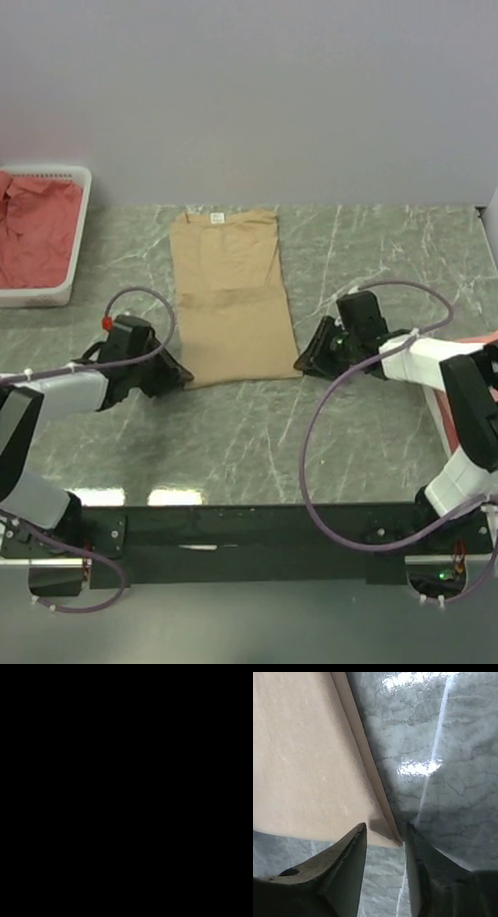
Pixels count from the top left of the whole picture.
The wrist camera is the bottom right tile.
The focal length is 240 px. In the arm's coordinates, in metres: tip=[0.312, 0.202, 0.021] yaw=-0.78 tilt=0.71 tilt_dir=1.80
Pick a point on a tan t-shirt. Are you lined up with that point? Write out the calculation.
Tan t-shirt: at (286, 758)
Where the gripper would land if lowered straight down: (387, 827)
Gap right in the picture ≈ -0.097 m
Gap up in the picture ≈ 0.027 m
Picture right, in the arm's axes = (cos(yaw), sin(yaw)) = (cos(-0.78), sin(-0.78)) = (0.711, -0.703)
Picture up, in the arm's axes = (-sin(yaw), cos(yaw)) = (0.703, 0.711)
Move = gap right × picture right + gap up × picture up = -0.097 × (0.711, -0.703) + 0.027 × (0.703, 0.711) = (-0.050, 0.087) m
Goal = tip + move = (0.312, 0.202) + (-0.050, 0.087) = (0.262, 0.289) m
Length of the move = √((-0.050)² + 0.087²) = 0.100 m
Lined up (within 0.02 m)? 0.100 ≥ 0.02, so no
